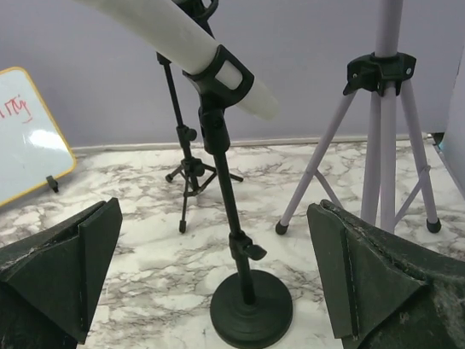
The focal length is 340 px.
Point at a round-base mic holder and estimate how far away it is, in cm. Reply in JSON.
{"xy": [254, 326], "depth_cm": 42.2}
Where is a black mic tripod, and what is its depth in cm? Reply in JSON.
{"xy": [192, 168], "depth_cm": 61.7}
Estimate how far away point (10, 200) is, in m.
0.718
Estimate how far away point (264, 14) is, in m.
0.657
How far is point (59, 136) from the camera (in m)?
0.770
